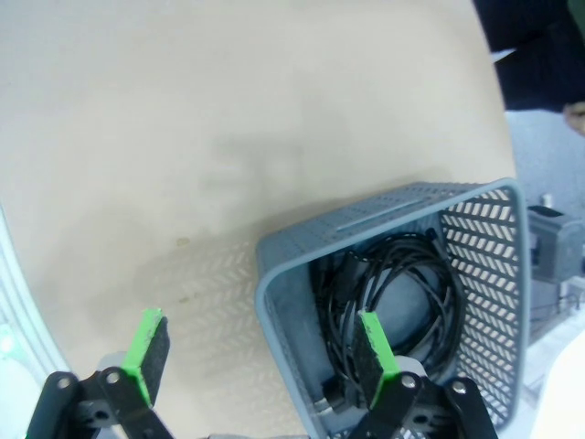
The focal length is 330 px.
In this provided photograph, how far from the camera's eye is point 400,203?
25.4 cm

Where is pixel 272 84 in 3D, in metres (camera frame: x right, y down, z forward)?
(-0.018, -0.134, 0.291)

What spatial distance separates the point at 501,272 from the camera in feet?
0.877

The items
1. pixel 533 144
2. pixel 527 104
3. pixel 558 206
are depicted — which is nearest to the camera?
pixel 527 104

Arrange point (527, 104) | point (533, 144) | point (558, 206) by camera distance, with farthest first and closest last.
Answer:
1. point (558, 206)
2. point (533, 144)
3. point (527, 104)

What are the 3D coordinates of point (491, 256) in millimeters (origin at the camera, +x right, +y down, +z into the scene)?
(188, 26, 276)

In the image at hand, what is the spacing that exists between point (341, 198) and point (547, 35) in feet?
1.914

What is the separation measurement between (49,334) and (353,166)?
0.378 m

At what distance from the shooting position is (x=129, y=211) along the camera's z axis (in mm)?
288

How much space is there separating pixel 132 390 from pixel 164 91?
0.885ft

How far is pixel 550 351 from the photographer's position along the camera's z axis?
145.4 centimetres

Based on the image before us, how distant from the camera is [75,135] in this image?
263 millimetres

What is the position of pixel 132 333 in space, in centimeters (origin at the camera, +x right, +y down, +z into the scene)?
(-16.5, 10.9, 30.8)

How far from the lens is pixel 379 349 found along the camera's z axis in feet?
0.340

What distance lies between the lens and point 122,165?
279 mm

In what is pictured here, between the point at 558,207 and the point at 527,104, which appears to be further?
the point at 558,207

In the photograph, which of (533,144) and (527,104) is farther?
(533,144)

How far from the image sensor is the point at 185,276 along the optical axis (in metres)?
0.309

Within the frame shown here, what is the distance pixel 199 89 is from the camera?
279mm

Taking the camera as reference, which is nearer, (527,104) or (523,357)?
(523,357)

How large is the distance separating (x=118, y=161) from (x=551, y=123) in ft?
6.422

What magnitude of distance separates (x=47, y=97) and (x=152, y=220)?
0.172 meters

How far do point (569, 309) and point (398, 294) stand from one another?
7.015 feet
